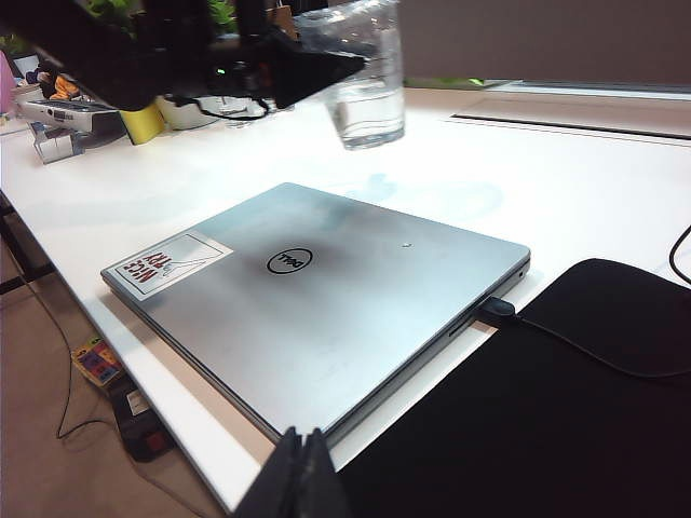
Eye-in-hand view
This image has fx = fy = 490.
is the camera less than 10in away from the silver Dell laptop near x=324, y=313 no
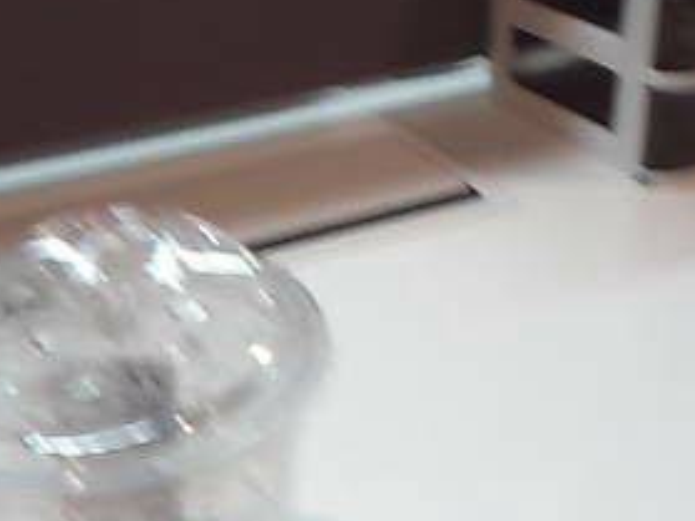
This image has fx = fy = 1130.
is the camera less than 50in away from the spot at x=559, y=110 yes
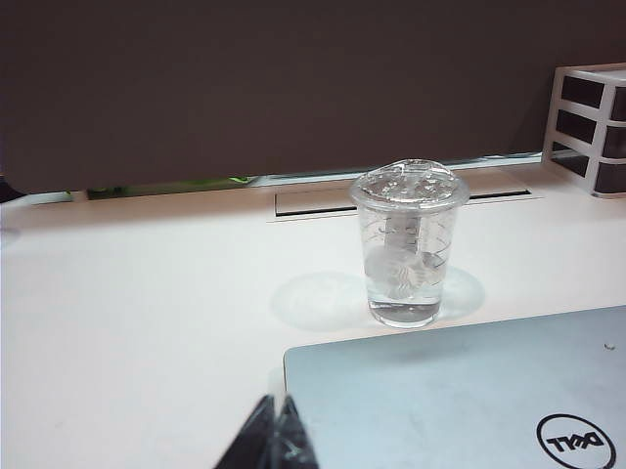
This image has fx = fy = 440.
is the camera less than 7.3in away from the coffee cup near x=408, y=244 no
